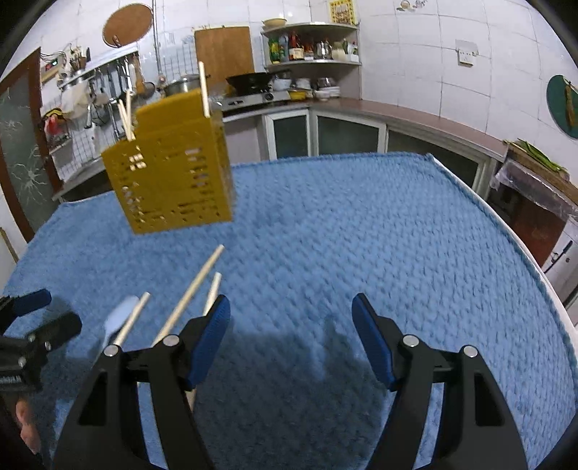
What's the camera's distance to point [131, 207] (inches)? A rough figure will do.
Roughly 9 inches.
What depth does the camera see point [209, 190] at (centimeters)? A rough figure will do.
Roughly 24 centimeters.
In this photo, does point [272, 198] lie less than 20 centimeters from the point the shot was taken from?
Nope.
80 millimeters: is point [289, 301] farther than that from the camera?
Yep.
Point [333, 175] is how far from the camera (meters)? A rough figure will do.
Roughly 0.35 meters.
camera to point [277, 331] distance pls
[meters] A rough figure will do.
Roughly 0.15 meters.
